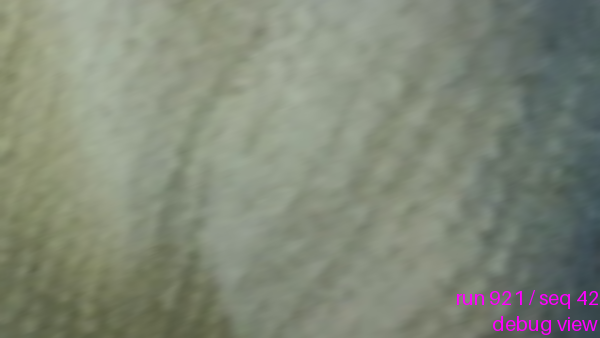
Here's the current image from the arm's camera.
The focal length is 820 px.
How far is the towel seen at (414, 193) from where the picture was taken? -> That's 4.5 in.
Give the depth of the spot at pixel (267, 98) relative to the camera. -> Maybe 4.7 in.
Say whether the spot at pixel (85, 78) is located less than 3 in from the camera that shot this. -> no
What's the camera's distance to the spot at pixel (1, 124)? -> Maybe 4.9 in.
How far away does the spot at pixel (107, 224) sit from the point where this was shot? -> Its depth is about 5.0 in.
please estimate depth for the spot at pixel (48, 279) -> The spot at pixel (48, 279) sits about 5.0 in away.
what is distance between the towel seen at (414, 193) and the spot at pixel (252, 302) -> Roughly 1.2 in.
